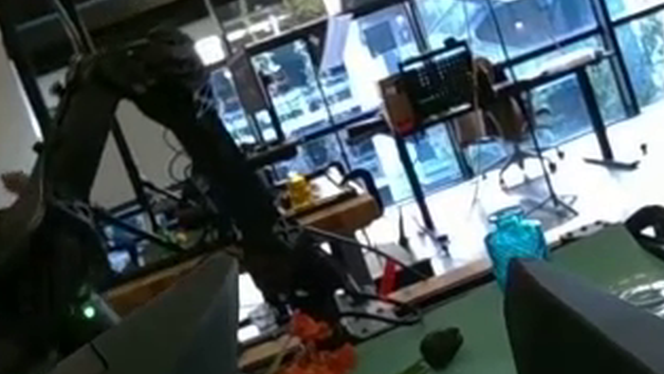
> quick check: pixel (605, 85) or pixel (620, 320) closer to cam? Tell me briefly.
That's pixel (620, 320).
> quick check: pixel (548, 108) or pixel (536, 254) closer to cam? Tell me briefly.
That's pixel (536, 254).
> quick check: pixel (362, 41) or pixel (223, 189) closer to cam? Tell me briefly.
That's pixel (223, 189).
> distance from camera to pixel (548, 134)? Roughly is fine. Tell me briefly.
Somewhere near 4.6 m.
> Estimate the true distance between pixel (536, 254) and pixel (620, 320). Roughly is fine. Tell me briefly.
Approximately 0.6 m.
